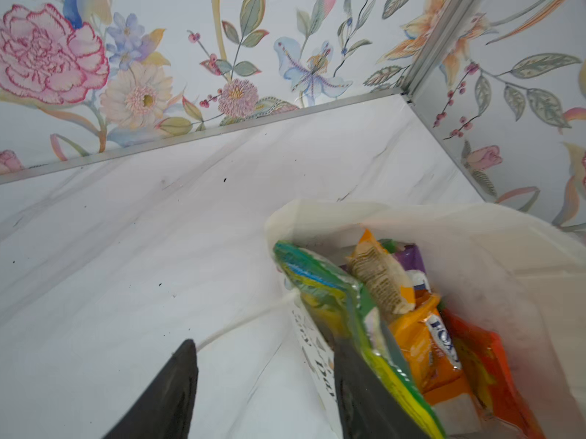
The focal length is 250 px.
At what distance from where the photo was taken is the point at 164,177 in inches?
17.54

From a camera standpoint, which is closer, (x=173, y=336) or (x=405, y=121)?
(x=173, y=336)

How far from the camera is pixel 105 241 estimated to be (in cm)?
37.8

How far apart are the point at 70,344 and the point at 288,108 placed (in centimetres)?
58.3

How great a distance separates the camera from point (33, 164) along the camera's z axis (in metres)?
0.426

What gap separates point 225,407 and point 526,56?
0.741m

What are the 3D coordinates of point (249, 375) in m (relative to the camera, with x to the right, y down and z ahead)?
(-0.063, 0.203, 0.342)

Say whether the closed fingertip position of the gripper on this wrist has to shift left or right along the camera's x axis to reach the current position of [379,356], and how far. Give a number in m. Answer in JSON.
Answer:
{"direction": "right", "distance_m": 0.054}

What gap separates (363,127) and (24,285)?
68.2 centimetres

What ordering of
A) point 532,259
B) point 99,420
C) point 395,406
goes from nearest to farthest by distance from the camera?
point 395,406, point 532,259, point 99,420

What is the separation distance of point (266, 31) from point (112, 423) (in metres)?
0.605

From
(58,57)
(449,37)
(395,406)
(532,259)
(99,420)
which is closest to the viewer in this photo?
(395,406)

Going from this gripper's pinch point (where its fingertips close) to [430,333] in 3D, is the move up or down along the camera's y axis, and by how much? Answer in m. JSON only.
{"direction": "down", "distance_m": 0.040}

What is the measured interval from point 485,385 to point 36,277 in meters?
0.557

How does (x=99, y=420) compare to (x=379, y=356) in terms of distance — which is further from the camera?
(x=99, y=420)

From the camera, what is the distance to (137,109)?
1.433 ft

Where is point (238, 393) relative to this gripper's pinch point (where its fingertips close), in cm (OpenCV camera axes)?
(-6.4, 17.0, 23.7)

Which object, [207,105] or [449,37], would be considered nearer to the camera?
[207,105]

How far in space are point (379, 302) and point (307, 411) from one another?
0.238m

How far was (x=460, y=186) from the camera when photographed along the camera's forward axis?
1.814 ft

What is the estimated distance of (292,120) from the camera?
559 mm

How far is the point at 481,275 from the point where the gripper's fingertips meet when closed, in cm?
21.1

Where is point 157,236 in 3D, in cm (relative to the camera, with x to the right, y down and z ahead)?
(-23.2, 2.7, 39.7)

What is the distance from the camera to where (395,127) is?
59.9cm

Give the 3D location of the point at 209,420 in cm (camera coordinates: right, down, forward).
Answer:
(-10.9, 24.3, 31.4)

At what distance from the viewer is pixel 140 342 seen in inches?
13.04

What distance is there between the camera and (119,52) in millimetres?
357
